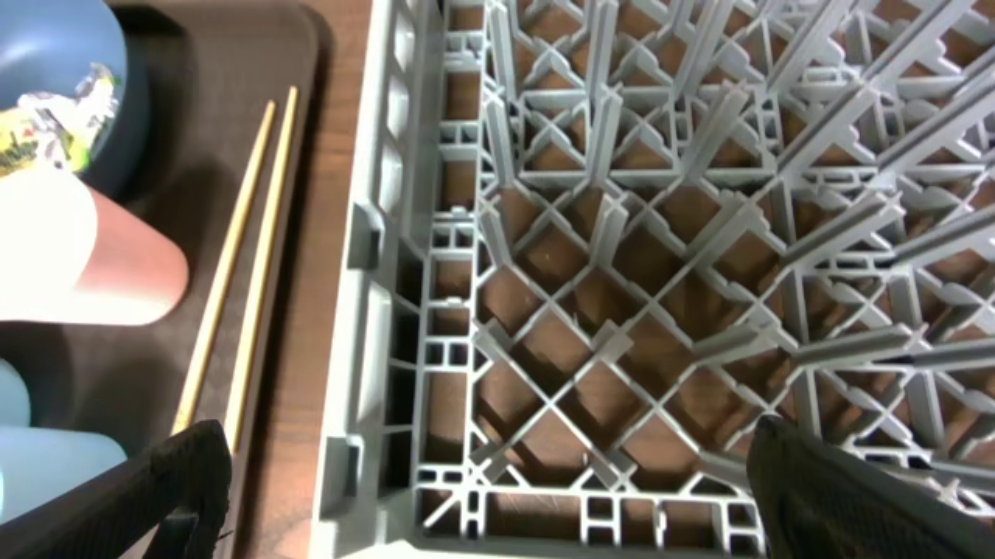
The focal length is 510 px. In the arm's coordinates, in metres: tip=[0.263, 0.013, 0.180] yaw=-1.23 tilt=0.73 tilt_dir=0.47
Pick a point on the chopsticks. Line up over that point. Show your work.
Chopsticks: pixel (226, 263)
Where the gripper would land: (533, 442)
Gap right in the picture: about -0.189 m
Gap up in the picture: about 0.105 m
Picture right, in the arm's axes = (cos(yaw), sin(yaw)) = (cos(-1.23), sin(-1.23)) = (0.334, -0.942)
Picture up, in the arm's axes = (-sin(yaw), cos(yaw)) = (0.942, 0.334)
Move = gap right * picture right + gap up * picture up = -0.189 * (0.334, -0.942) + 0.105 * (0.942, 0.334) = (0.036, 0.213) m
Goal = tip + move = (0.263, 0.013) + (0.036, 0.213) = (0.299, 0.226) m
Distance to move = sqrt(0.036^2 + 0.213^2) = 0.216 m
Already lined up (within 0.02 m)? 0.216 >= 0.02, so no
